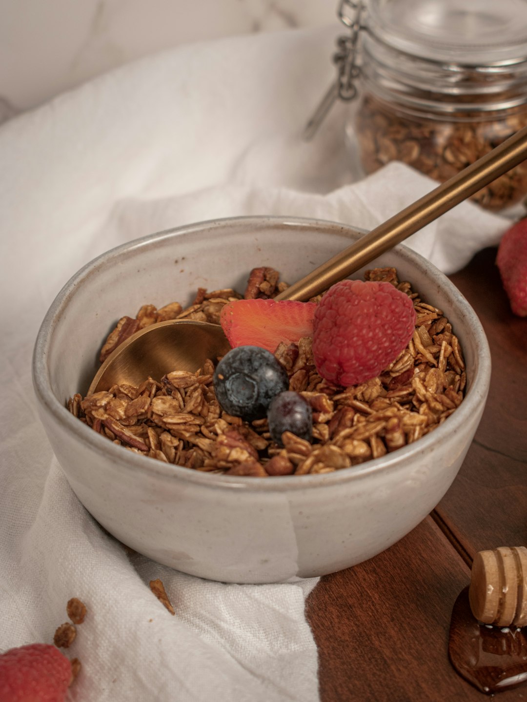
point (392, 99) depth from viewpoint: 41.3 centimeters
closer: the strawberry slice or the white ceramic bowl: the white ceramic bowl
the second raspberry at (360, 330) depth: 27.7 centimeters
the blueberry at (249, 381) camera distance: 28.1 centimeters
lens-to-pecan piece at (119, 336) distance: 32.2 centimeters
